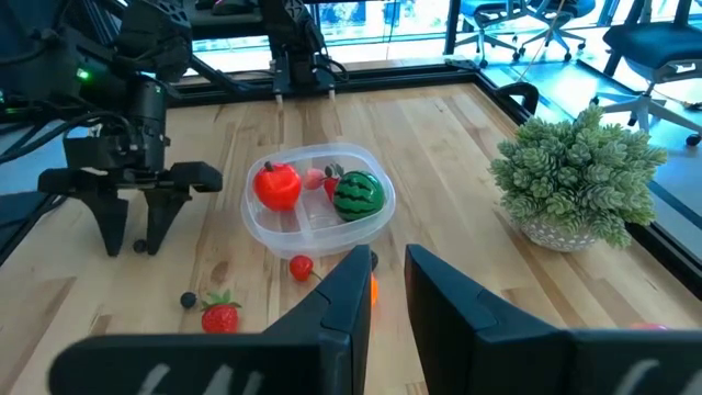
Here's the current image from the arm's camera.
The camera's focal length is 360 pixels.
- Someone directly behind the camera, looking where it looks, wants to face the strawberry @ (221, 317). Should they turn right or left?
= left
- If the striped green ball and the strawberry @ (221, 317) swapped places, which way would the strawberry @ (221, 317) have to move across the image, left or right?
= right
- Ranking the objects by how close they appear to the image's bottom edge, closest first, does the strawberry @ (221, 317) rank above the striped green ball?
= yes
